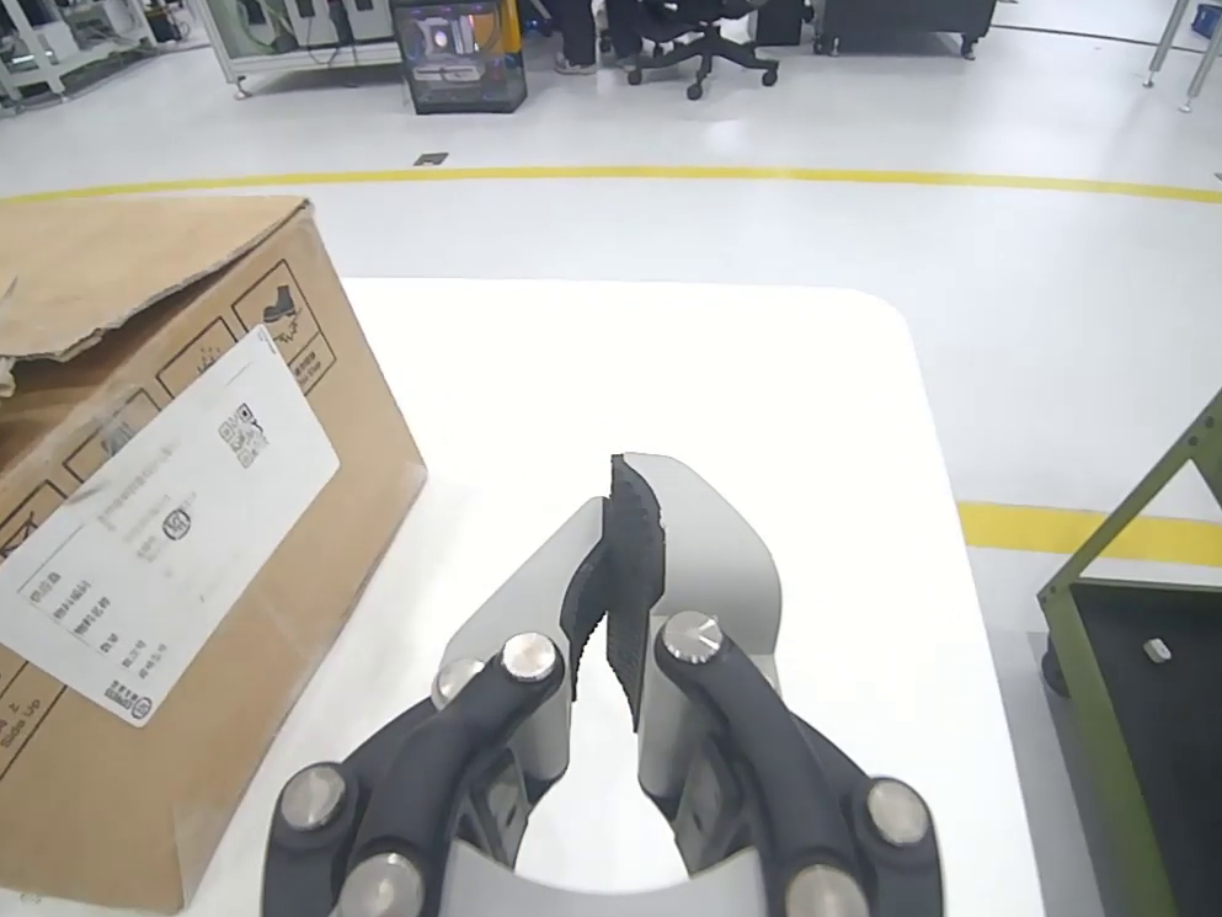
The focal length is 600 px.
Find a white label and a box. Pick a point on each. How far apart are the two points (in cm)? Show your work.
White label: pixel (117, 590), depth ≈ 17.7 cm
Box: pixel (133, 441), depth ≈ 17.4 cm
Offset across the image ≈ 4.6 cm
Depth offset = 17.7 − 17.4 = 0.3 cm
Distance = √(offset across the image² + depth offset²) = √(4.6² + 0.3²) = 4.6 cm
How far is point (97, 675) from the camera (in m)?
0.174
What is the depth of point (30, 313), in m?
0.175
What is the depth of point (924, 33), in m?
2.830
